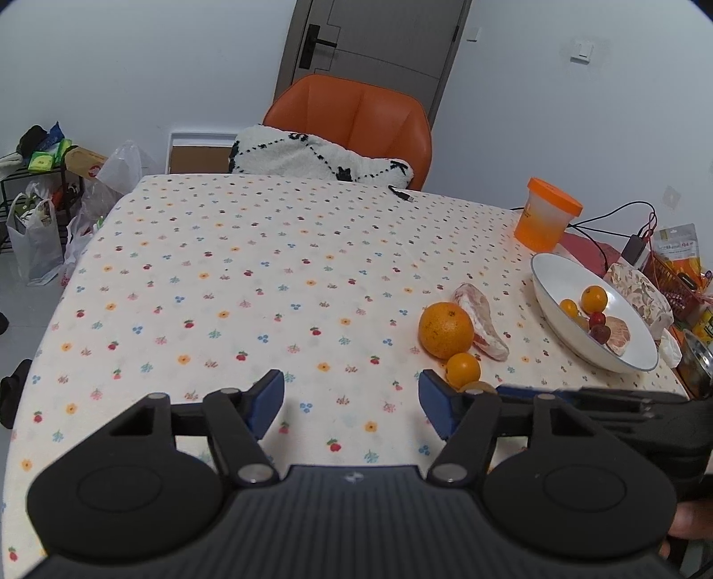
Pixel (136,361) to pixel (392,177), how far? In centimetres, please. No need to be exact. Close to 78 cm.
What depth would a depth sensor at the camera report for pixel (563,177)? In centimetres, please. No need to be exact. Around 99 cm.
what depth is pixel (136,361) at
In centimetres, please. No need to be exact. I'd say 17 cm.
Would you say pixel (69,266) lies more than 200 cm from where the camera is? No
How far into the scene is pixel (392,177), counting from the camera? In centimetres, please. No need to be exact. The depth is 82 cm.
